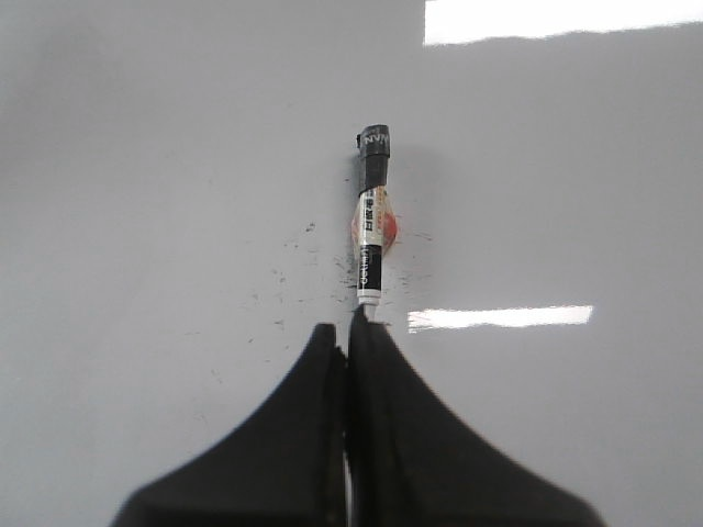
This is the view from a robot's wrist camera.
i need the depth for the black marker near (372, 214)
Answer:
13.1 inches
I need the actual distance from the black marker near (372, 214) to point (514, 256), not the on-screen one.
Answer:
3.9 inches
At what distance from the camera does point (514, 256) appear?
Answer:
13.9 inches
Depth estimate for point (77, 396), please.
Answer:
13.4 inches
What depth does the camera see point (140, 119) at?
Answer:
15.0 inches
